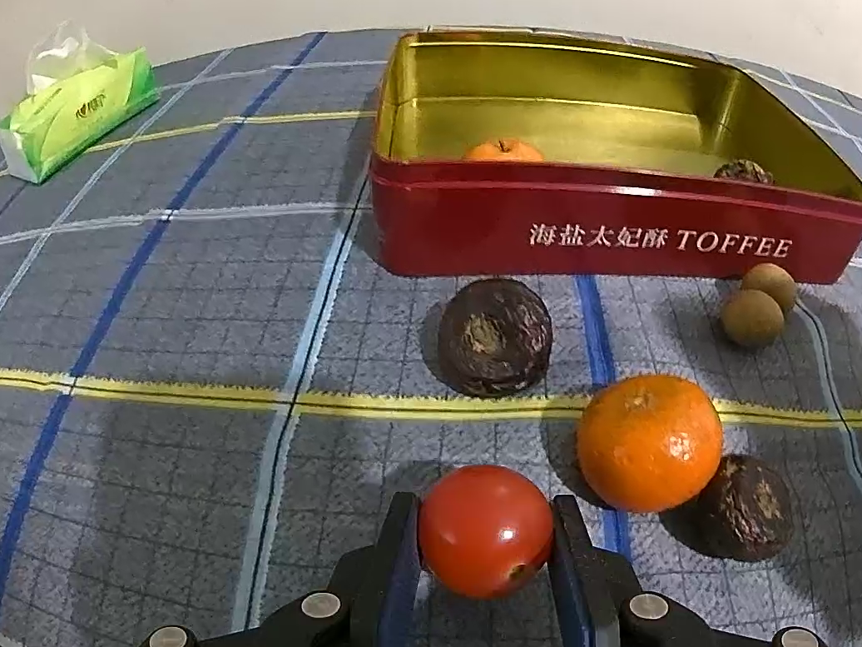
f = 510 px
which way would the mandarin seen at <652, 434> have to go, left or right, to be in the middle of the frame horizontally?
left

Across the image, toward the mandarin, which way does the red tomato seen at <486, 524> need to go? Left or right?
right

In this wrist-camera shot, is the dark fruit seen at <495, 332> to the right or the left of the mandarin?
left

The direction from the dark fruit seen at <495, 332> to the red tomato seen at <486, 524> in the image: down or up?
down

